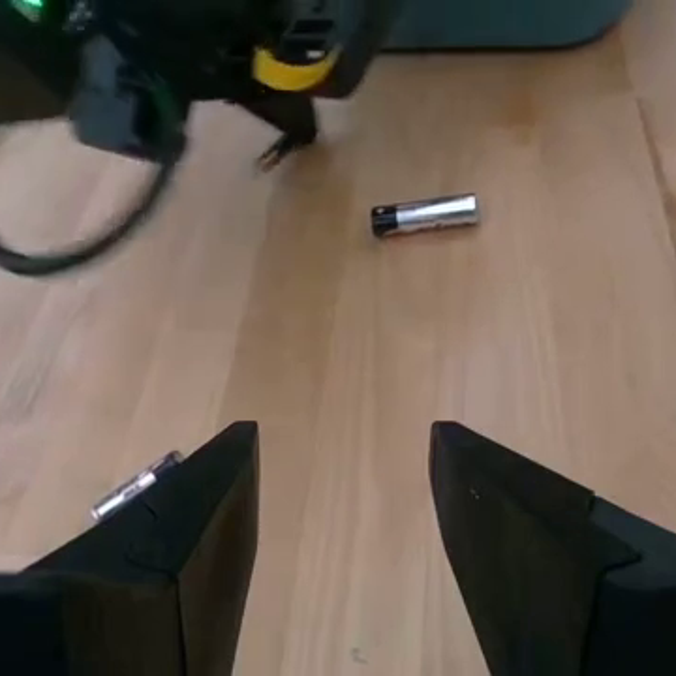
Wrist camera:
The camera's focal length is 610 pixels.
The TCP reaches the thin dark cylindrical battery at pixel (447, 213) after a tool-frame translation of 5.7 centimeters to the right, 1.7 centimeters up and 18.6 centimeters forward.
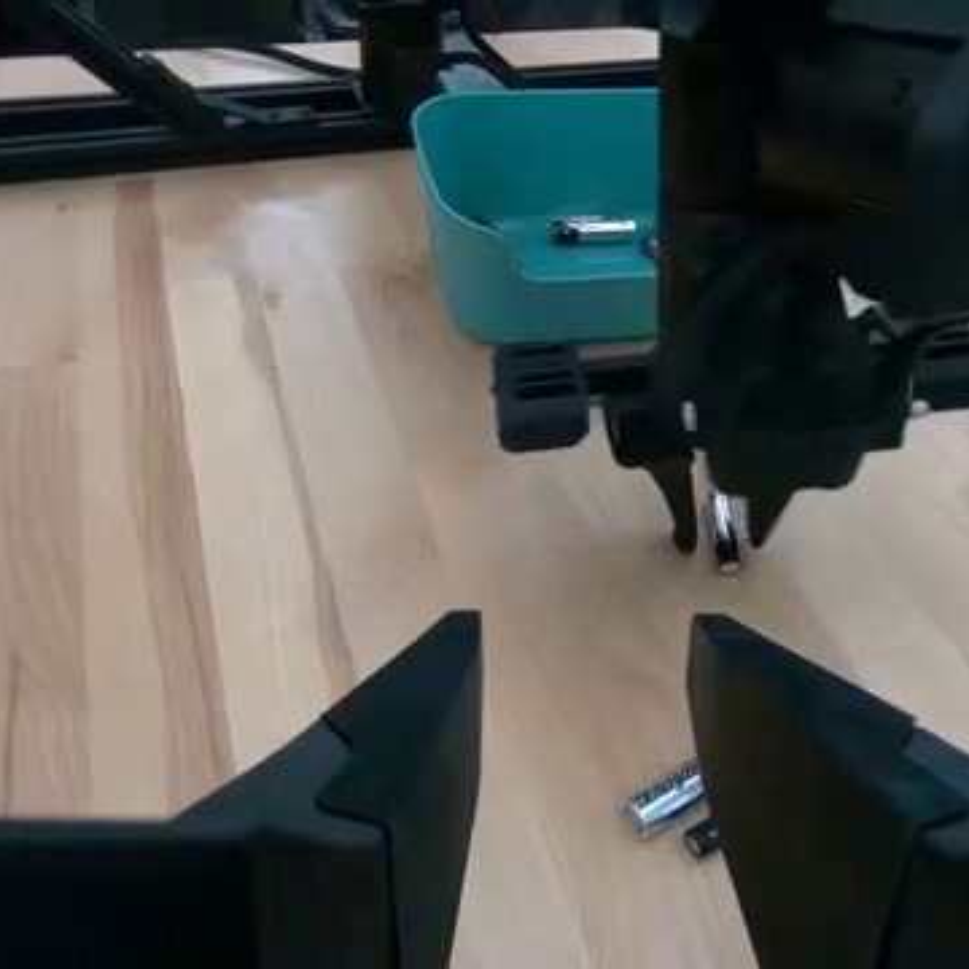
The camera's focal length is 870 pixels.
The TCP reaches the small battery at pixel (660, 803) after a tool-frame translation of 3.9 centimeters to the right, 14.5 centimeters down and 14.0 centimeters forward.
